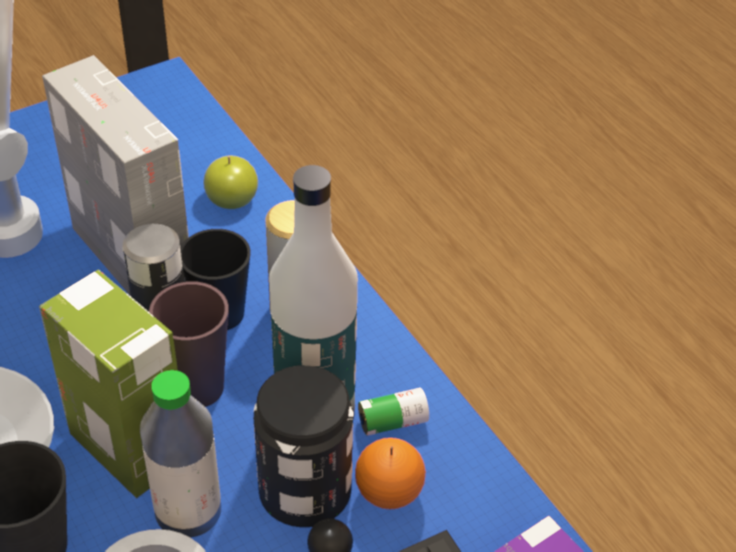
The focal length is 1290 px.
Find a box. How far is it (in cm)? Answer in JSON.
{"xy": [107, 371], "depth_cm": 104.3}
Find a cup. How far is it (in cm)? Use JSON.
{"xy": [194, 319], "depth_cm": 122.6}
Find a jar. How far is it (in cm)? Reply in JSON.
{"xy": [304, 445], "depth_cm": 105.9}
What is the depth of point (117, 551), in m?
1.099
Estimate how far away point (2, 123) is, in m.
1.276
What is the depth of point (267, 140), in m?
2.853
